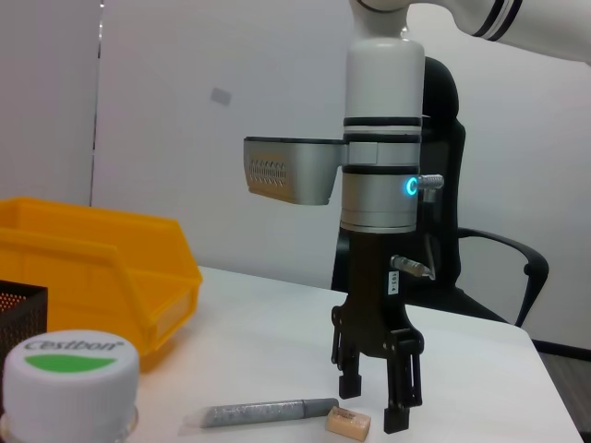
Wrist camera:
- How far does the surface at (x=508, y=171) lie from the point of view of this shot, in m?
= 2.306
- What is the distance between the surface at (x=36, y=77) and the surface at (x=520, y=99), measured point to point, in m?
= 2.002
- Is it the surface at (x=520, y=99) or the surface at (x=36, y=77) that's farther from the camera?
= surface at (x=520, y=99)
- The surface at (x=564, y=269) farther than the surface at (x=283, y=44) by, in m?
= 1.576
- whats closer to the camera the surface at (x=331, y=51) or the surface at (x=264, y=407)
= surface at (x=264, y=407)
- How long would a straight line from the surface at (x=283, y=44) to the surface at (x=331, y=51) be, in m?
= 0.069
